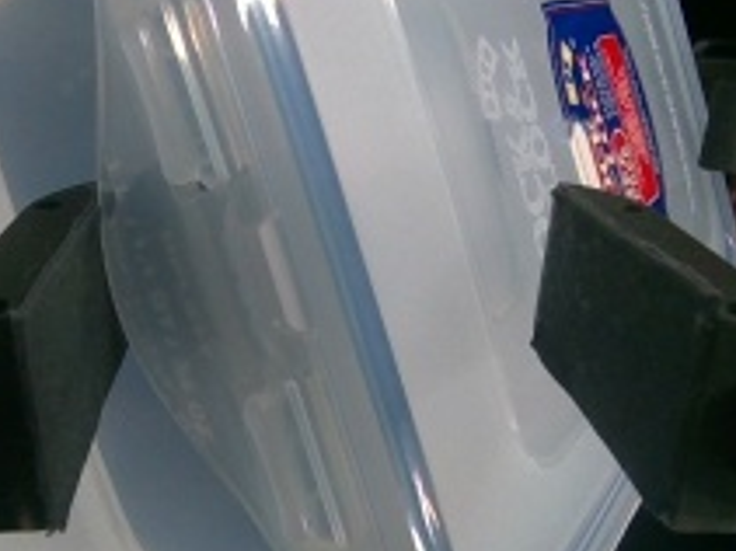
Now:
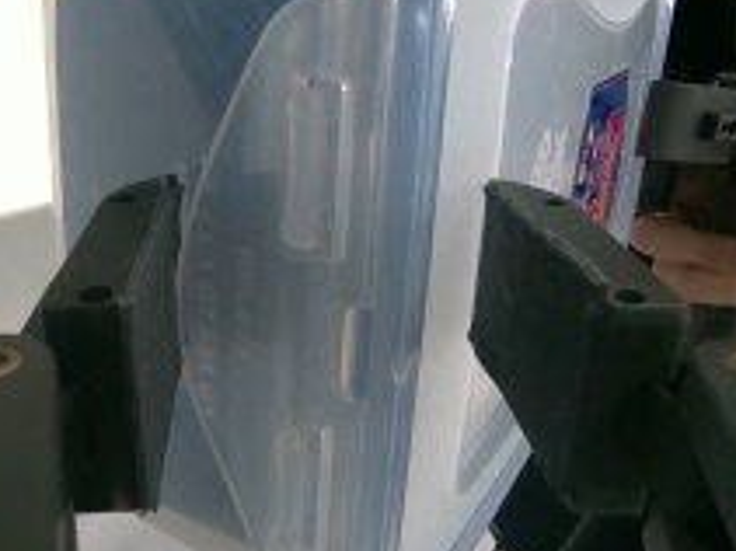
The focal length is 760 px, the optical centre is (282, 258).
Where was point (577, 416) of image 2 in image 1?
on the gripper
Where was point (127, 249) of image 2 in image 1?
on the gripper
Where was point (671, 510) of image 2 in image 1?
on the gripper
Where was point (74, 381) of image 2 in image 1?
on the gripper
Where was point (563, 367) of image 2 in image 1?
on the gripper
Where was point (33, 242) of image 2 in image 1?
out of view
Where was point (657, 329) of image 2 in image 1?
on the gripper
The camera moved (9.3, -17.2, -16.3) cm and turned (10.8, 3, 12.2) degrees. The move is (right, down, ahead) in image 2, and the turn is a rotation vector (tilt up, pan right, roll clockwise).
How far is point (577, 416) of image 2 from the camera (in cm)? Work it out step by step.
In image 1: it moves with the camera, so can't triangulate
Estimated depth ~ 8.1 cm
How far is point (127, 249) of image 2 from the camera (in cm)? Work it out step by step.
In image 1: it moves with the camera, so can't triangulate
Estimated depth ~ 8.9 cm
